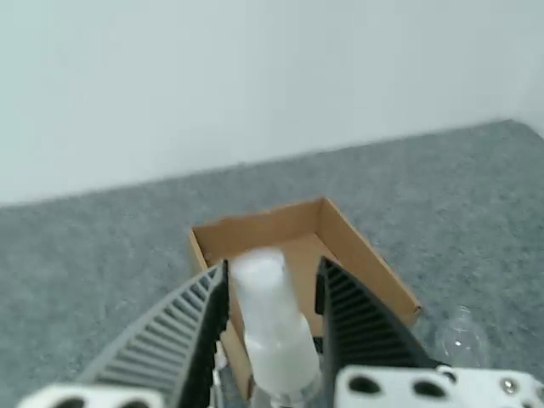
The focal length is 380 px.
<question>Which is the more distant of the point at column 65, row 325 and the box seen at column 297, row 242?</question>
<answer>box seen at column 297, row 242</answer>
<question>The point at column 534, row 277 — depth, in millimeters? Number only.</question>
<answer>356</answer>
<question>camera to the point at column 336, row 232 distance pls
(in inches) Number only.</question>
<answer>15</answer>
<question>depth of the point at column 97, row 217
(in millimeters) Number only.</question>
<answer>413</answer>
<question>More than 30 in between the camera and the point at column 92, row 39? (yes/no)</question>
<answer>no</answer>
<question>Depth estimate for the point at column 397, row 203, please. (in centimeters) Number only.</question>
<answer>44</answer>
